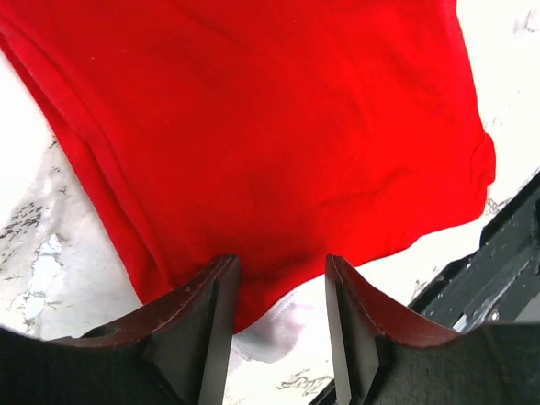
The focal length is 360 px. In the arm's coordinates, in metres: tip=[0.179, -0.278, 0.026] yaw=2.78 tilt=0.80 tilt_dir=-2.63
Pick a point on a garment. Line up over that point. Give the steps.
Garment: at (280, 130)
Going straight down, the gripper lands at: (265, 254)
Gap right in the image ≈ 0.008 m
Gap up in the image ≈ 0.053 m
Image right, in the arm's axes = (cos(yaw), sin(yaw)) = (cos(2.78), sin(2.78)) = (-0.935, 0.354)
Image up, in the arm's axes = (-sin(yaw), cos(yaw)) = (-0.354, -0.935)
Move = gap right · image right + gap up · image up = 0.008 · (-0.935, 0.354) + 0.053 · (-0.354, -0.935) = (-0.026, -0.047) m
Target = tip + move = (0.179, -0.278) + (-0.026, -0.047) = (0.153, -0.325) m
Distance to move = √((-0.026)² + (-0.047)²) = 0.054 m
Lined up before moving (within 0.02 m)? 0.054 ≥ 0.02, so no
